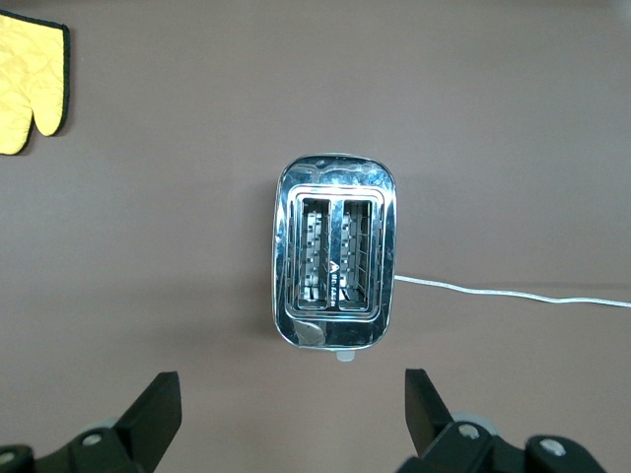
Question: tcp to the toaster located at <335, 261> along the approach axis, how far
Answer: 12.6 inches

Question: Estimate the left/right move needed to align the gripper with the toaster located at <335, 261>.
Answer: 1.4 inches right

